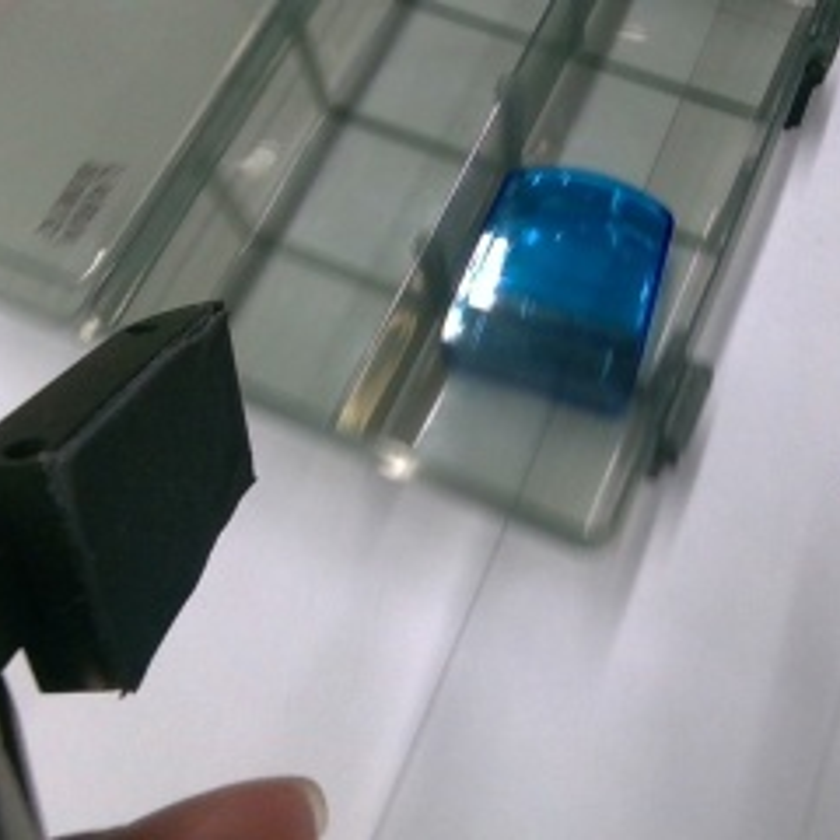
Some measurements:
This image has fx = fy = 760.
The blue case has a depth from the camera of 7.6 in.
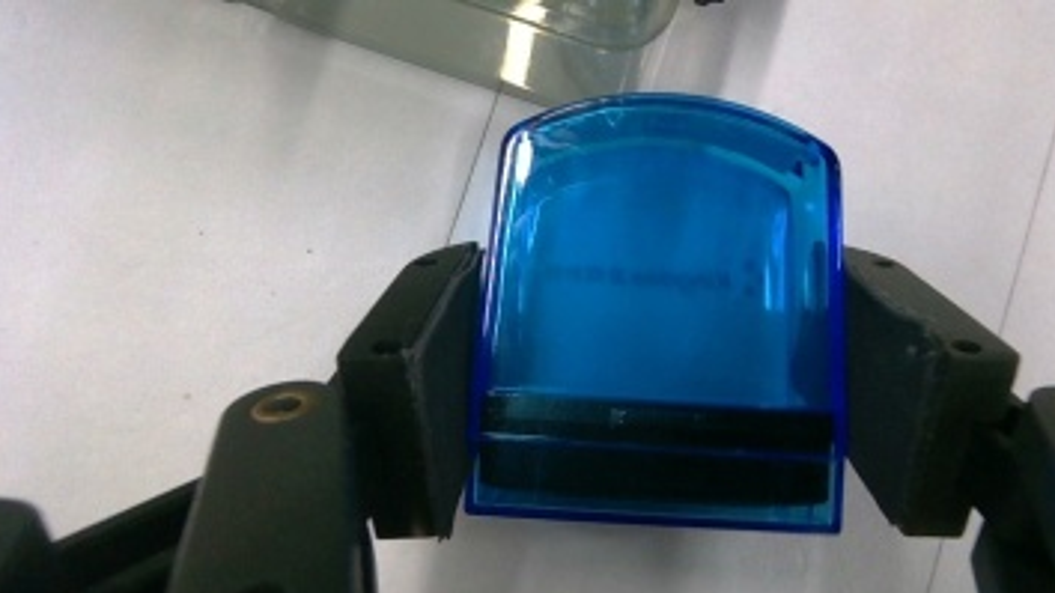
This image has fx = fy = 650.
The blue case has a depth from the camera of 3.0 in.
